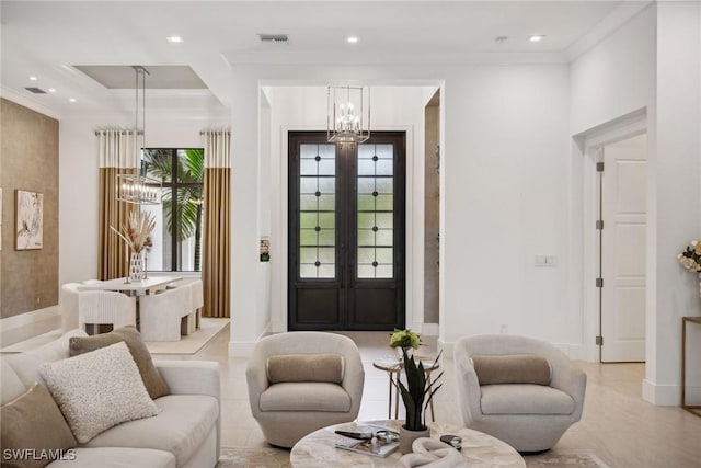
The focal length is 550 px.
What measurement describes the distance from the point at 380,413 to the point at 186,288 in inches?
152

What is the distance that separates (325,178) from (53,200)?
4512mm

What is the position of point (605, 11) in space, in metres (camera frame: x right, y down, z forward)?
(2.29, -2.00, 4.98)

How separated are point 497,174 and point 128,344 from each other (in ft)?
14.7

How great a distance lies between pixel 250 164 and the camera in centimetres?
620

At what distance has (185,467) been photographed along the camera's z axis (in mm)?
2621

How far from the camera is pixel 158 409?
279 cm

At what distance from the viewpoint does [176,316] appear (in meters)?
6.97

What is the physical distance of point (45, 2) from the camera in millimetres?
4824

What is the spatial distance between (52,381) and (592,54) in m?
5.59

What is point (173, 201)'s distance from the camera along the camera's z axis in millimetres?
9523

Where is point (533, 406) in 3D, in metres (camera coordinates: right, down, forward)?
(1.10, 1.03, 3.32)

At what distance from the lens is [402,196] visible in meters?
8.05

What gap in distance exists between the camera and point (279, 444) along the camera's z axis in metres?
3.47

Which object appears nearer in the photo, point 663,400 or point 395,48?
point 663,400

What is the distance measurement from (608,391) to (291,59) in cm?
463

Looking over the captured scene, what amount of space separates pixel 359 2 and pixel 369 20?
0.39m

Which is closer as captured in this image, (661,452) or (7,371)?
(7,371)

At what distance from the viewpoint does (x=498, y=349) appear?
384cm

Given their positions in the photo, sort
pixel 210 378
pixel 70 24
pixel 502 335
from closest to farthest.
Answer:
pixel 210 378 < pixel 502 335 < pixel 70 24

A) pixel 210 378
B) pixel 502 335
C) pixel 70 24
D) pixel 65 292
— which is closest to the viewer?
pixel 210 378

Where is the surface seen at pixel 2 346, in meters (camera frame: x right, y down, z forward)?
(-4.13, 1.34, 6.59)
